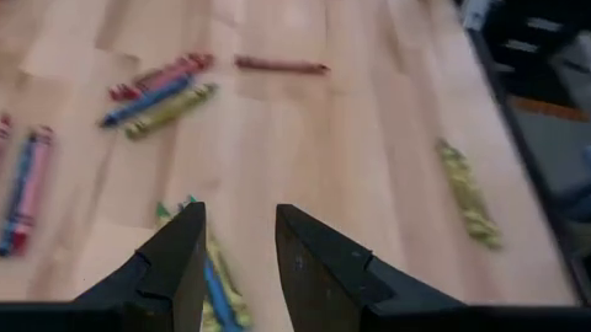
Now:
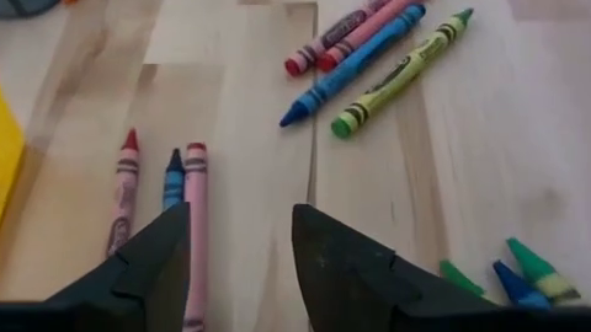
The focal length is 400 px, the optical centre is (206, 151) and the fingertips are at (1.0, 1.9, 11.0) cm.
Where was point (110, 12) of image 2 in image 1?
[2, 27]
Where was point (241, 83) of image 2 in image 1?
[82, 97]
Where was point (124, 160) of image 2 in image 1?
out of view
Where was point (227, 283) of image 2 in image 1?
[51, 201]
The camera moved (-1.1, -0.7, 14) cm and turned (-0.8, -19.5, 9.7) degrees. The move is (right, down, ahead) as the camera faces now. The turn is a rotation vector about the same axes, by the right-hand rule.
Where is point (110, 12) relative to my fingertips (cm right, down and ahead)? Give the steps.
Same point in image 1: (2, 27)
Lens distortion: small
Without the rotation = (2, 27) rotated by (0.8, 19.5, -9.7) degrees = (136, 56)
Shift in y = 56 - 12 = 44 px
Pixels from centre = 56 - 151 = -95 px
Depth = (focal length · move down - pixels from centre · move ahead) / shift = (400 · (-0.7) - (-95) · 14) / 44 = (-280 - (-1330)) / 44 = 1050 / 44 = 23.9 cm
Right of the camera = (x - centre x) · depth / focal length = (110 - 206) · 23.9 / 400 = -5.7 cm
Down from the camera = (y - centre y) · depth / focal length = (12 - 151) · 23.9 / 400 = -8.3 cm
From the fingertips = (right, down, depth) - fingertips = (-5.7, -8.3, 23.9) - (1.0, 1.9, 11.0) = (-6.7, -10.2, 12.9) cm
Between the fingers? no
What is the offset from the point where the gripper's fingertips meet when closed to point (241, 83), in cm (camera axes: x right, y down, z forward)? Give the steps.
Same point in image 1: (82, 97)
Lens distortion: small, but there's too little parallax to triangulate reliably
Depth ≈ 18.8 cm
Right of the camera = (x - centre x) · depth / focal length = (241 - 206) · 18.8 / 400 = 1.6 cm
Down from the camera = (y - centre y) · depth / focal length = (83 - 151) · 18.8 / 400 = -3.2 cm
From the fingertips = (right, down, depth) - fingertips = (1.6, -3.2, 18.8) - (1.0, 1.9, 11.0) = (0.6, -5.1, 7.8) cm
Between the fingers? no
